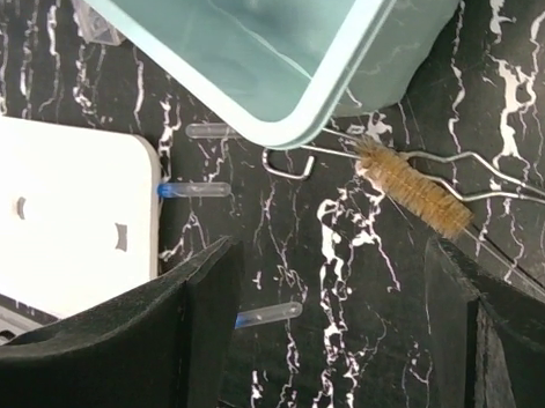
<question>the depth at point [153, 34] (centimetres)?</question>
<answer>That's 28.4 centimetres.</answer>
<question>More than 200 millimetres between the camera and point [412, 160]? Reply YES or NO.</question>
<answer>YES</answer>
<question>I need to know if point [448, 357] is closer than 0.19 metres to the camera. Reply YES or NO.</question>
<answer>YES</answer>
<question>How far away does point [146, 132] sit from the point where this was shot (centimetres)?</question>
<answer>51.7 centimetres from the camera.</answer>
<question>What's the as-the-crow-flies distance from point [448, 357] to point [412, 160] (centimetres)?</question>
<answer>That's roughly 25.9 centimetres.</answer>
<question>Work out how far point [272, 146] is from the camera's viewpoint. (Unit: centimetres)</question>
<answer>Somewhere near 24.4 centimetres.</answer>
